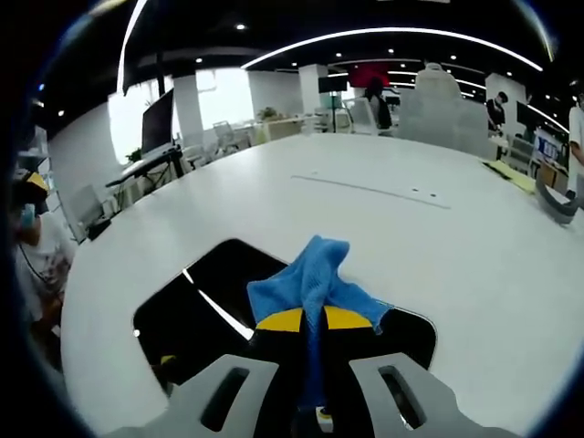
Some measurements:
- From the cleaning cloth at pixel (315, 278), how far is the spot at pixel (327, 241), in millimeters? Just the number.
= 31
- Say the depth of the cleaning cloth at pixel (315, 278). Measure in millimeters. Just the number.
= 125
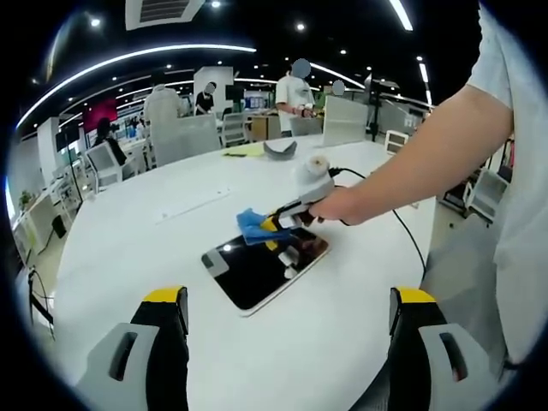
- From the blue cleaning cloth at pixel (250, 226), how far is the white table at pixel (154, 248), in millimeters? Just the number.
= 247
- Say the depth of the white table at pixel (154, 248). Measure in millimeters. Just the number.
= 345
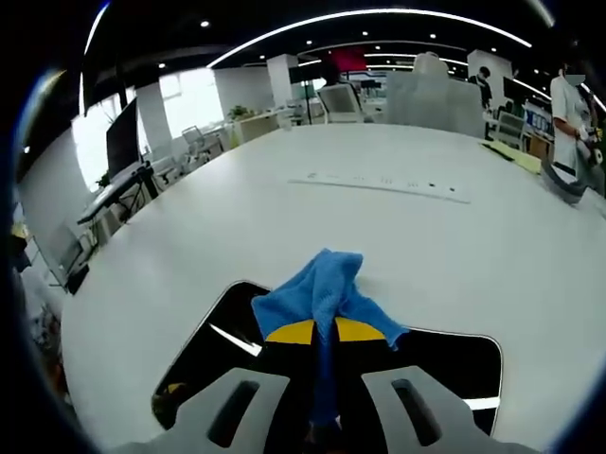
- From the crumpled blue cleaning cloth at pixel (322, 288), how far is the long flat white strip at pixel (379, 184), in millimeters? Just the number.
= 214
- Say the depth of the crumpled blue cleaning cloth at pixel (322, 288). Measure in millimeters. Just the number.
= 125
